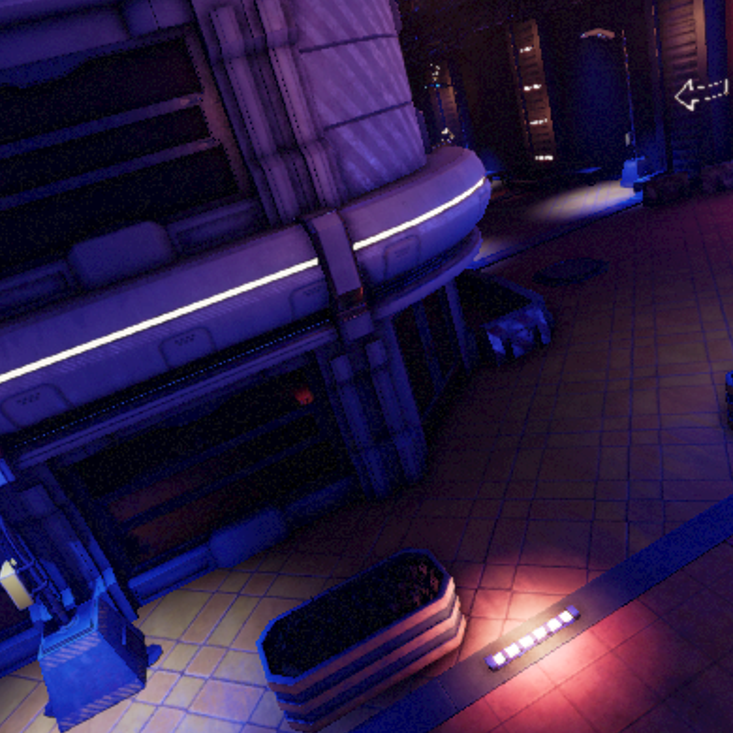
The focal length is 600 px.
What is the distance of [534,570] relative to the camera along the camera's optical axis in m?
7.63

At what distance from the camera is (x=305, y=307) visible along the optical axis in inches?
317

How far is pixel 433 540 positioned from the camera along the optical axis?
28.6 ft

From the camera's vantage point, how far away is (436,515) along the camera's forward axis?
918 cm

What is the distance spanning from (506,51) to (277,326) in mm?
28775

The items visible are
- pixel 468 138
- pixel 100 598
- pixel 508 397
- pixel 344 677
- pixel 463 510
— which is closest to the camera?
pixel 344 677

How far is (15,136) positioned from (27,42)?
1062 millimetres

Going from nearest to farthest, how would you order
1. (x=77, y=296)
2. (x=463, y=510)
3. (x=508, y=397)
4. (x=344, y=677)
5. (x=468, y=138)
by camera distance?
(x=344, y=677) → (x=77, y=296) → (x=463, y=510) → (x=508, y=397) → (x=468, y=138)

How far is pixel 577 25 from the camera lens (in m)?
25.7

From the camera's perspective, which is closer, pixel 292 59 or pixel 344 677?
pixel 344 677

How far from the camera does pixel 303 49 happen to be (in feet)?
26.4

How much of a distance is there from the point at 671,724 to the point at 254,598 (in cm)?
550

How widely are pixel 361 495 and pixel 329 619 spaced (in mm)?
3603

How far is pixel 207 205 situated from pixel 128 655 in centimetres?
601

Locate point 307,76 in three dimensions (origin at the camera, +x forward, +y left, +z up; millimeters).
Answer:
(8101, 781, 3903)

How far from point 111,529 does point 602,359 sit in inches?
371

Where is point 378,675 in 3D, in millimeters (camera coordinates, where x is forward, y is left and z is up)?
(6570, -145, -3369)

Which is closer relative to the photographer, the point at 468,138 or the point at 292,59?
the point at 292,59

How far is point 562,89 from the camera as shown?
28.1m

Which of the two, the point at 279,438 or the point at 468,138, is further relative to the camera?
the point at 468,138

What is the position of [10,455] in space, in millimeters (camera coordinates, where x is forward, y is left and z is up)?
(7463, 4298, -1078)

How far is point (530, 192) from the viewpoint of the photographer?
96.3ft

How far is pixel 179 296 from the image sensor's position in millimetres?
7356
